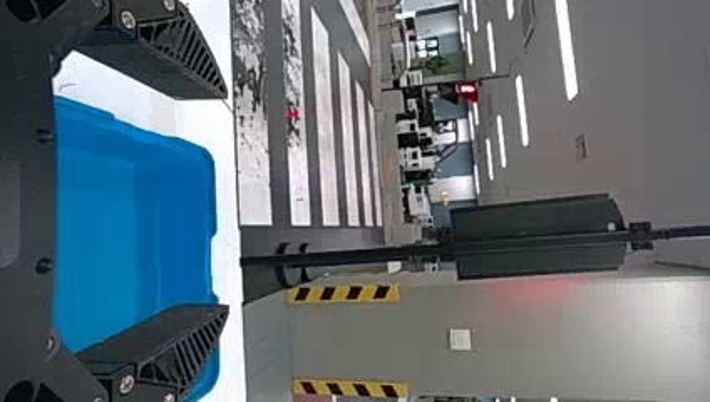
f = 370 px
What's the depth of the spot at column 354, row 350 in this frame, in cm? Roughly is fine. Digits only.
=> 245
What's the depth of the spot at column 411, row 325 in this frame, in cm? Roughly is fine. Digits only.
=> 238
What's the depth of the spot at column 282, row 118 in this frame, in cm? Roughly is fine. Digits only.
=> 279
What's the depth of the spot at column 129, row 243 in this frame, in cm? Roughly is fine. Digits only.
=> 46
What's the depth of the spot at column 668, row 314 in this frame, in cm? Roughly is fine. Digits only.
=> 205
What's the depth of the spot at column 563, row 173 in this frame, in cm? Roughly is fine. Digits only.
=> 472
